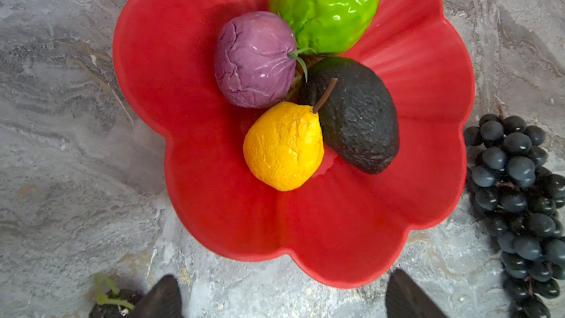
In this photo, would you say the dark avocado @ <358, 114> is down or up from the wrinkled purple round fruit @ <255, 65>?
down
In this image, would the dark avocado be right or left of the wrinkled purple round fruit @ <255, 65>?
right
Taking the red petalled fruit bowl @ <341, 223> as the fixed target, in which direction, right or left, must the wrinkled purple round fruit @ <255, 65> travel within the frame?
right
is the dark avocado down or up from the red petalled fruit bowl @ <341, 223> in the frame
up
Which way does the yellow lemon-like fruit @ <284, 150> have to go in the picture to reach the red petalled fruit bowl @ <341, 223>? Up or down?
down
